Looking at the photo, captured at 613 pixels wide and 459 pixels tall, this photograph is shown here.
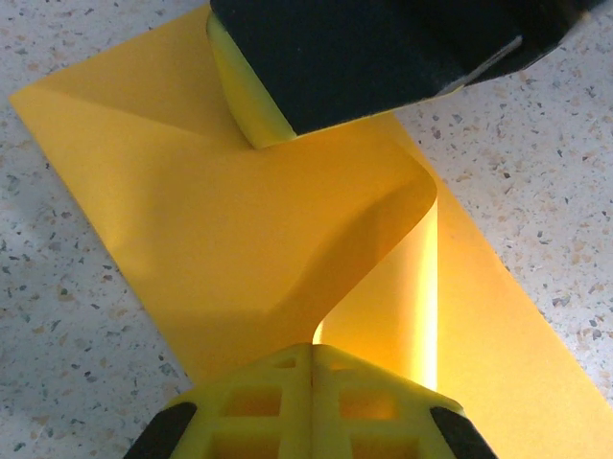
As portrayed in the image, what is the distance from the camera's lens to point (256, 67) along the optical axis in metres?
0.083

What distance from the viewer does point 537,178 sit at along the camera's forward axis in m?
0.126

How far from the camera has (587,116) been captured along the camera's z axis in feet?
0.433

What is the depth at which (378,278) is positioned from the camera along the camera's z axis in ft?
0.364

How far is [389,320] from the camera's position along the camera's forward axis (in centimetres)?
10.7

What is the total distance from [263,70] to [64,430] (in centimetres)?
11.0

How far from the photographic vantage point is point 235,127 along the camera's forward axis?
12.2 cm

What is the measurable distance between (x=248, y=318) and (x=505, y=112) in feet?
0.367

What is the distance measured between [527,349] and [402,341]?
0.139 feet

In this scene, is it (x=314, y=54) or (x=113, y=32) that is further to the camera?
(x=113, y=32)

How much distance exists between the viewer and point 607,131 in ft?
0.431

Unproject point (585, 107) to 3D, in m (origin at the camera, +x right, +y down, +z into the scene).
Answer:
(0.100, -0.044, 0.133)

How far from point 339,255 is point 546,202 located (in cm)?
7.3

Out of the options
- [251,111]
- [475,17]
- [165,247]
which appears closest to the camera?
[475,17]

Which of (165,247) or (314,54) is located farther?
(165,247)

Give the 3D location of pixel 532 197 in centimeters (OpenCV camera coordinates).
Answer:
(7.6, -1.1, 12.5)

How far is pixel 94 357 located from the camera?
4.20 inches

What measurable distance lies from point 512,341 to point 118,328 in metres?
0.119

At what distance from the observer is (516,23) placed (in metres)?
0.061

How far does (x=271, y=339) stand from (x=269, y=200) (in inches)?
1.67

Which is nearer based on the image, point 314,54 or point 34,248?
point 314,54

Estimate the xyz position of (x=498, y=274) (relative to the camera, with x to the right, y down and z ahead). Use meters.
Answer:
(0.061, 0.014, 0.119)

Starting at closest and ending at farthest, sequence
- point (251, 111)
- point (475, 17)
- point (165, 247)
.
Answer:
1. point (475, 17)
2. point (251, 111)
3. point (165, 247)
